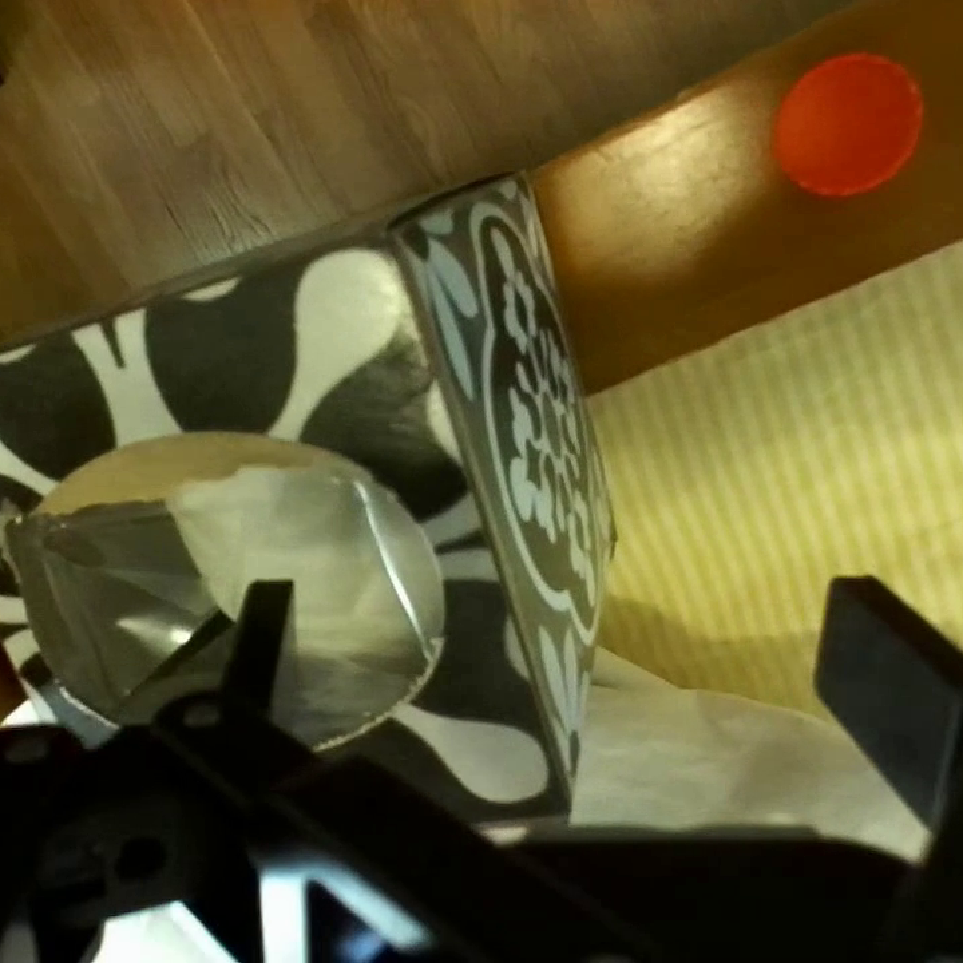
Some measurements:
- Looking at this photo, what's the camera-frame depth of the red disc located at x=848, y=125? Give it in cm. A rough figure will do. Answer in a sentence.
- The red disc located at x=848, y=125 has a depth from the camera of 23 cm.
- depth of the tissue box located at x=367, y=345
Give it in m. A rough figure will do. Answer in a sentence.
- Seen from the camera, the tissue box located at x=367, y=345 lies at a depth of 0.16 m.
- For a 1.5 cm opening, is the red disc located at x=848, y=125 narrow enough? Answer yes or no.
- No
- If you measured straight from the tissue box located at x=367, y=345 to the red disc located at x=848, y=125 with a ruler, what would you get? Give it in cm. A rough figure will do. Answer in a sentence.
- The real-world distance between the tissue box located at x=367, y=345 and the red disc located at x=848, y=125 is approximately 15 cm.
